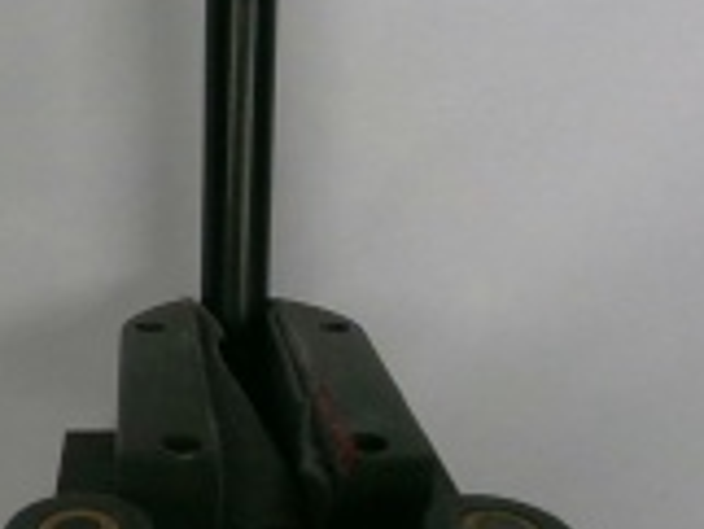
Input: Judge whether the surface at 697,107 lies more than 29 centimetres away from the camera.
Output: No.
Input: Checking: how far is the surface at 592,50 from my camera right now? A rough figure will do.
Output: Approx. 13 centimetres.
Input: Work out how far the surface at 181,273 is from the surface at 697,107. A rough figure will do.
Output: Approx. 7 centimetres.
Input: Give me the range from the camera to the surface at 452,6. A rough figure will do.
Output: Approx. 12 centimetres.
